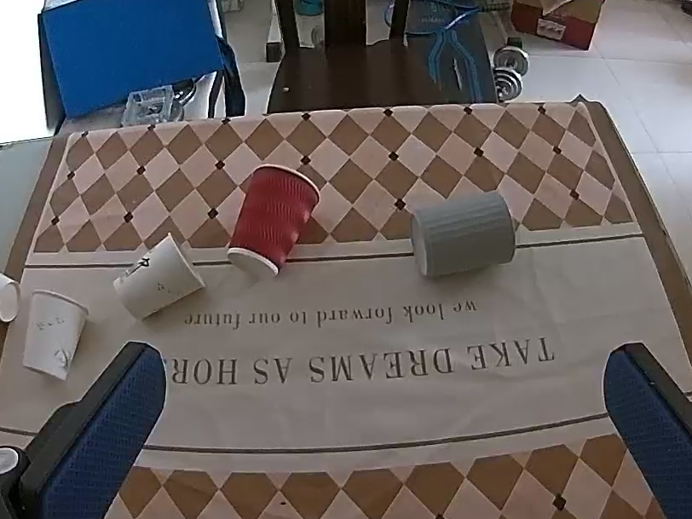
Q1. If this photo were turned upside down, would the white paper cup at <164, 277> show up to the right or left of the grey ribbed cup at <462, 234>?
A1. right

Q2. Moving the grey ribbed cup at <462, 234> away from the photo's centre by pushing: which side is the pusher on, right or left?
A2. left

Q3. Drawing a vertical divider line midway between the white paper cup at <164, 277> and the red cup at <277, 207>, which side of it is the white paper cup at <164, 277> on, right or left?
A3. left

